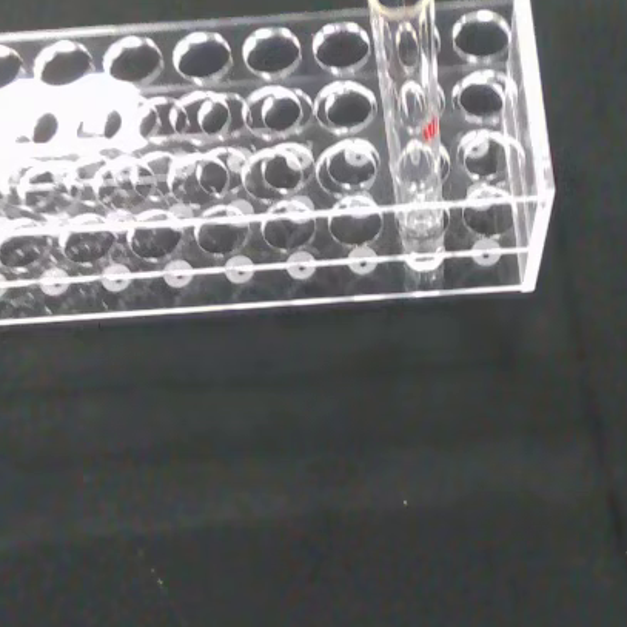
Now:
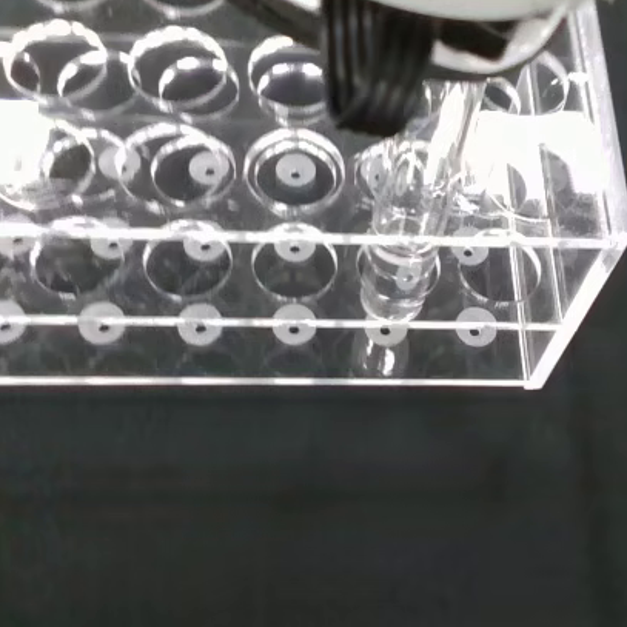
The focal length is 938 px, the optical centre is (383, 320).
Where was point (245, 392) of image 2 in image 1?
[335, 307]
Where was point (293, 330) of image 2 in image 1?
[362, 265]
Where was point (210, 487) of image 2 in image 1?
[318, 370]
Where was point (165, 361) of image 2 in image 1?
[282, 291]
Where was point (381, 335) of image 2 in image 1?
[424, 261]
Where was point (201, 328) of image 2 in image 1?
[302, 268]
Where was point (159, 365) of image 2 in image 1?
[278, 294]
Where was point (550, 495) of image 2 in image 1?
[545, 360]
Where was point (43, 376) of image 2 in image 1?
[205, 307]
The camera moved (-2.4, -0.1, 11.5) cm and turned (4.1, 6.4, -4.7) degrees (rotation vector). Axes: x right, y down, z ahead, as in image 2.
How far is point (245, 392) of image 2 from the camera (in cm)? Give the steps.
Match in image 1: (335, 307)
Lens distortion: small
Without the rotation = (335, 307) rotated by (-4.1, -6.4, 4.7) degrees = (227, 366)
Parallax in y = 366 − 392 = -26 px
Pixels from centre = 366 − 320 = 46 px
Depth = (focal length × move down − pixels from centre × move ahead) / parallax = (938 × (-0.1) − 46 × 11.5) / (-26) = (-93.8 − 529) / (-26) = -622.8 / (-26) = 24.0 cm
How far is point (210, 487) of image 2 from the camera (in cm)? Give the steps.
Match in image 1: (318, 370)
Lens distortion: small
Without the rotation = (318, 370) rotated by (-4.1, -6.4, 4.7) degrees = (204, 429)
Parallax in y = 429 − 487 = -58 px
Pixels from centre = 429 − 320 = 109 px
Depth = (focal length × move down − pixels from centre × move ahead) / parallax = (938 × (-0.1) − 109 × 11.5) / (-58) = (-93.8 − 1253.5) / (-58) = -1347.3 / (-58) = 23.2 cm
